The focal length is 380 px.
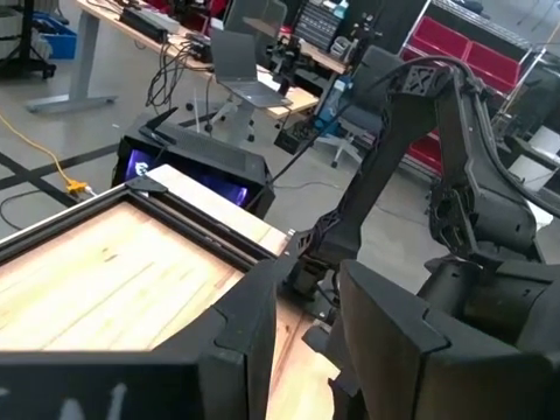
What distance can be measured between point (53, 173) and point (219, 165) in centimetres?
121.7

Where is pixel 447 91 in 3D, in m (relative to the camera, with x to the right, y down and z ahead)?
(0.185, -0.131, 0.420)

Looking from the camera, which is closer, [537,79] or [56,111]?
[56,111]

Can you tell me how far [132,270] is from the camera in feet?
1.911

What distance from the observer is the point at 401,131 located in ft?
1.690

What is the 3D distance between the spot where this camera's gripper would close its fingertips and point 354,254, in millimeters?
508

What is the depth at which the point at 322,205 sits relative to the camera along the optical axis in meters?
3.091

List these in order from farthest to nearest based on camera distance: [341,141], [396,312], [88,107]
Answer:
[341,141] > [88,107] > [396,312]

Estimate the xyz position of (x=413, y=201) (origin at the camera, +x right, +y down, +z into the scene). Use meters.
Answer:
(1.433, -0.094, 4.073)

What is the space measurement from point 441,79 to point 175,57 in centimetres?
174.0

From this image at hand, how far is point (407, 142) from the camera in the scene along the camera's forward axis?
0.522m

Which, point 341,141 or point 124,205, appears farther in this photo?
point 341,141

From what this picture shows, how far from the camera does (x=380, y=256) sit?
2.793m

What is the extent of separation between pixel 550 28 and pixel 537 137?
122.0cm

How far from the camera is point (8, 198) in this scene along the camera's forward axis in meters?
1.740

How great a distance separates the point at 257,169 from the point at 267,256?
2.603 ft

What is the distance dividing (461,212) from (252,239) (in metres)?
0.505

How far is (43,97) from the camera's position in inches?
103.06

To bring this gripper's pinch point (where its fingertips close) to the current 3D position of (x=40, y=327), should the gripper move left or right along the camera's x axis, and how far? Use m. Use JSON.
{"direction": "left", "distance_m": 0.300}

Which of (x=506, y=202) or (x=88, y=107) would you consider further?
(x=88, y=107)

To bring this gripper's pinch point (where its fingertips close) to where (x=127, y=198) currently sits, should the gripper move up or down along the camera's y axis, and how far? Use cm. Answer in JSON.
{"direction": "up", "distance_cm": 4.1}

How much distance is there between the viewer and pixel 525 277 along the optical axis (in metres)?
0.251

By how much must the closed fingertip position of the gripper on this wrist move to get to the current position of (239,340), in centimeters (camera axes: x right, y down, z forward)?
(-1.6, 0.1, -4.8)

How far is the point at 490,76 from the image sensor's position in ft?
12.489

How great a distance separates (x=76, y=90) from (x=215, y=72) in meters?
1.463

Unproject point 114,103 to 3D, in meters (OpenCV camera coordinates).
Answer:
(-1.322, -0.854, 3.001)

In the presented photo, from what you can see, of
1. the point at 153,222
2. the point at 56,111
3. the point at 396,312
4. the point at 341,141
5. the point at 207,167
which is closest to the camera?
the point at 396,312
